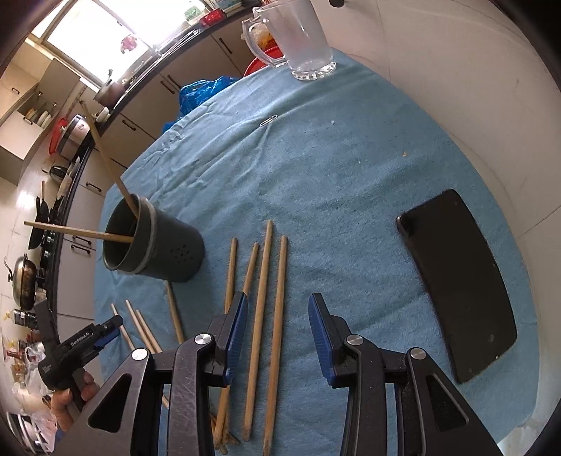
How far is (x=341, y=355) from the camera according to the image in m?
0.073

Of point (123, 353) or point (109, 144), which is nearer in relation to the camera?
point (123, 353)

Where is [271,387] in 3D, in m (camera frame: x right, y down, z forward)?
(-0.005, 0.135, 0.167)

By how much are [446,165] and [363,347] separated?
0.209 meters

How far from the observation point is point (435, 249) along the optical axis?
0.145 meters

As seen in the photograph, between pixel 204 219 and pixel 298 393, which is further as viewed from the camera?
pixel 204 219

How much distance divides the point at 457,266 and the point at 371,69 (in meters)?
0.315

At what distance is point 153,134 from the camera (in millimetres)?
1184

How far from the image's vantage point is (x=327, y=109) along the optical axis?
243mm

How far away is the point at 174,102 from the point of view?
1042 mm

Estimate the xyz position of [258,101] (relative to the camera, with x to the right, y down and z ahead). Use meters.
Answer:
(-0.030, -0.238, 0.308)

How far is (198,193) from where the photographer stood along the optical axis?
0.944 ft

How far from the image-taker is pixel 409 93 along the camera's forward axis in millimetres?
335

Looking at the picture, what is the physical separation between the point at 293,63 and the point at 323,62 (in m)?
0.048

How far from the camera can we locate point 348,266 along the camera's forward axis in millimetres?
182

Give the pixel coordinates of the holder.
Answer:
[154,245]

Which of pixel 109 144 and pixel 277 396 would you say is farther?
pixel 109 144

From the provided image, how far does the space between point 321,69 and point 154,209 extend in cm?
32.5
